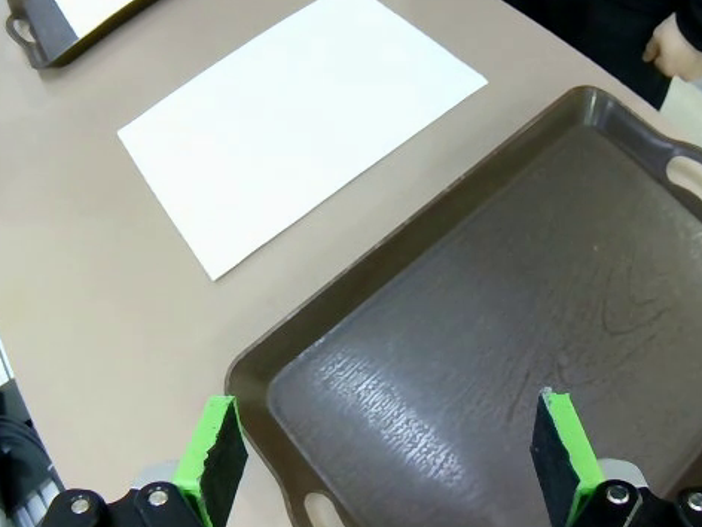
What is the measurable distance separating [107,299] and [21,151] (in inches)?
10.95

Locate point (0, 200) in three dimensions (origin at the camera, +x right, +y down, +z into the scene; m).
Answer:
(-0.421, -0.072, 0.556)

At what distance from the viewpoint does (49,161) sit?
0.561 metres

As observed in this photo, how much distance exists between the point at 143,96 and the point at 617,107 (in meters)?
0.484

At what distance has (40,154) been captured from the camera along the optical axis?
1.875 feet

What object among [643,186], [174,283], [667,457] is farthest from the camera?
[174,283]

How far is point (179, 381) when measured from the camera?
1.356 ft

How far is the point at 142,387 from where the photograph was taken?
41.9 cm

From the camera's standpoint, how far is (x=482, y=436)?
1.115ft

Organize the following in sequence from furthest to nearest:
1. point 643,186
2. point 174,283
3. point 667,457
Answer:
1. point 174,283
2. point 643,186
3. point 667,457

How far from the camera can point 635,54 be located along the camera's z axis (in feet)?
2.042

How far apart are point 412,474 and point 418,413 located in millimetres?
42

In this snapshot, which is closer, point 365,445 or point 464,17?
point 365,445

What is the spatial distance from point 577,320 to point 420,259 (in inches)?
4.89

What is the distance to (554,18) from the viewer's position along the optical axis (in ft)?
2.203

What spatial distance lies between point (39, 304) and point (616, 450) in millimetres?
519

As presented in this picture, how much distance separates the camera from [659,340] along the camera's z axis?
0.332 metres

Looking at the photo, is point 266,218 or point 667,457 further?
point 266,218

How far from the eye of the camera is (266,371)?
0.393 meters

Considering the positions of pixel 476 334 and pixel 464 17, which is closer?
pixel 476 334

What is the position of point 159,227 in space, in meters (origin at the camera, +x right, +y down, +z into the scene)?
(-0.177, -0.033, 0.480)

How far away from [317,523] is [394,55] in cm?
41.1

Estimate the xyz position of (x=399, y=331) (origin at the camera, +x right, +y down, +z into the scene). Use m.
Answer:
(0.034, 0.048, 0.384)
